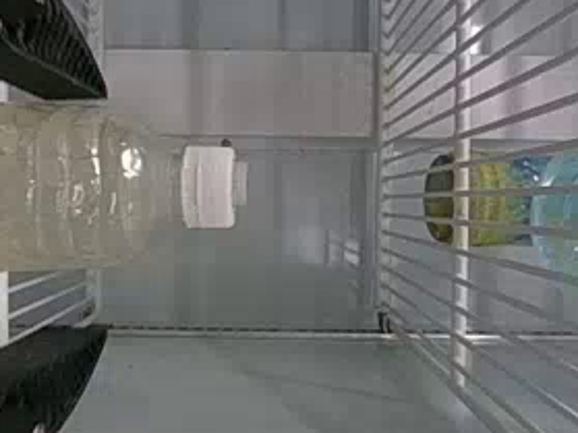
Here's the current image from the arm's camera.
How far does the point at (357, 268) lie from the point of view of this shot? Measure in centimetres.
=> 46.9 centimetres
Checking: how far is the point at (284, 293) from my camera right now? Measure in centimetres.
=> 46.3 centimetres
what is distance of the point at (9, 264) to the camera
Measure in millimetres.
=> 149 millimetres
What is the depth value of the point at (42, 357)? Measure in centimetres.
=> 13.2 centimetres
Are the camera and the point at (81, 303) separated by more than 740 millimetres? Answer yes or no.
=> No
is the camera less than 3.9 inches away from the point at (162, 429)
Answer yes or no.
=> No
